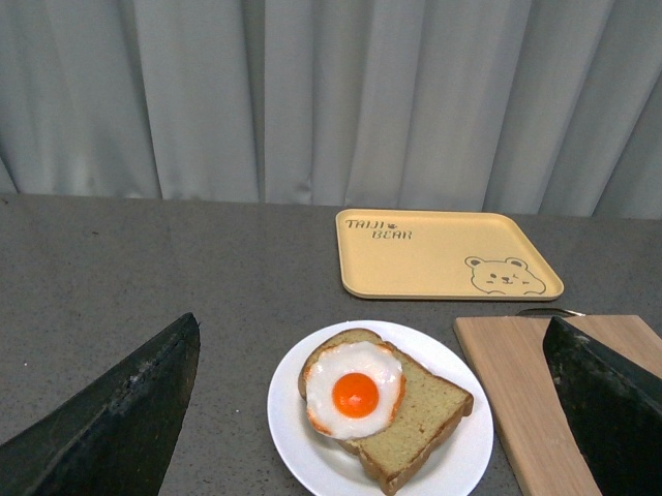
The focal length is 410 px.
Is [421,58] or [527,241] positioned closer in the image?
[421,58]

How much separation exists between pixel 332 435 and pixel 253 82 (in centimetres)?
53.4

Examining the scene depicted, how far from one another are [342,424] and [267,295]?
0.24m

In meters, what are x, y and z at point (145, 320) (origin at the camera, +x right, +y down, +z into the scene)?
(-0.218, 0.078, 0.483)

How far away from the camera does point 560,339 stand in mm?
93

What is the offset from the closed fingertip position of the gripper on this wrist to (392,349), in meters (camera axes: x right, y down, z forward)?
(0.046, 0.068, 0.274)

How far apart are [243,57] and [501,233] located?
0.51 metres

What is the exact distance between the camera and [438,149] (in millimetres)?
700

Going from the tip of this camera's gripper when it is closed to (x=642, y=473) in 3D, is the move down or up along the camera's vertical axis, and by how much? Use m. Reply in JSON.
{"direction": "down", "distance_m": 0.020}

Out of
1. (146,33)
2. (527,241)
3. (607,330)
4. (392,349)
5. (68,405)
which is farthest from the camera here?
(527,241)

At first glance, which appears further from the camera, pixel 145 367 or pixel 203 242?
pixel 203 242

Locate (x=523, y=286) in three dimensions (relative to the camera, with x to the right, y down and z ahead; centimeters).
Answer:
(27.3, 4.6, 58.2)

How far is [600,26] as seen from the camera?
59.6cm

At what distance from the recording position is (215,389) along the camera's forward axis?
1.334 feet

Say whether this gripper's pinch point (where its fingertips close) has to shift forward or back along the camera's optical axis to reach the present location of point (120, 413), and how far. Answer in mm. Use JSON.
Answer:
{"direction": "back", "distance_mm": 34}

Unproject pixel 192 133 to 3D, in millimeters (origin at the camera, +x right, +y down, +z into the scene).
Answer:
(-225, -197, 672)

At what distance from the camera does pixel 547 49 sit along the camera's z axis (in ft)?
2.04

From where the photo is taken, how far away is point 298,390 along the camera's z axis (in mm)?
380

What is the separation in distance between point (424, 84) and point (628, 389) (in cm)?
64.0

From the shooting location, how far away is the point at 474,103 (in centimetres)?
65.5

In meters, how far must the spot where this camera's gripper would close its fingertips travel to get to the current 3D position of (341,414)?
0.26

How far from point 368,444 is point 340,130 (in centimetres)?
49.7

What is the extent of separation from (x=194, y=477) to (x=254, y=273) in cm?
28.7

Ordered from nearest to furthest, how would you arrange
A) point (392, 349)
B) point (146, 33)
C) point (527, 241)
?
point (392, 349), point (146, 33), point (527, 241)

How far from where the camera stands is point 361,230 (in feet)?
2.25

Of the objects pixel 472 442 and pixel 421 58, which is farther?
pixel 421 58

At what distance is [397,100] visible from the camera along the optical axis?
63.8 cm
